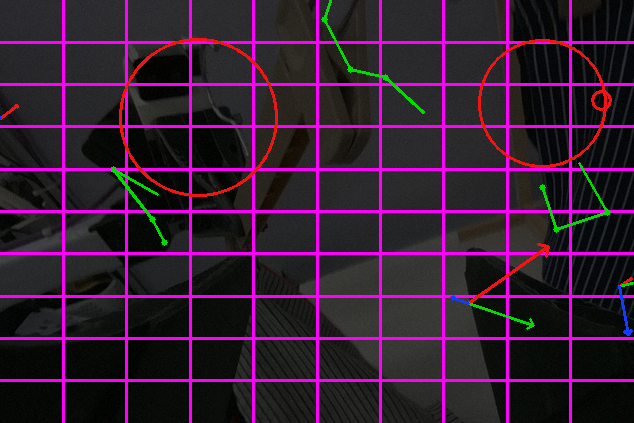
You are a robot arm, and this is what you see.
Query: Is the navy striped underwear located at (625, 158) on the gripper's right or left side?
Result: right
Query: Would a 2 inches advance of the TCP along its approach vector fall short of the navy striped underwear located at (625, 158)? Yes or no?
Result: Yes.
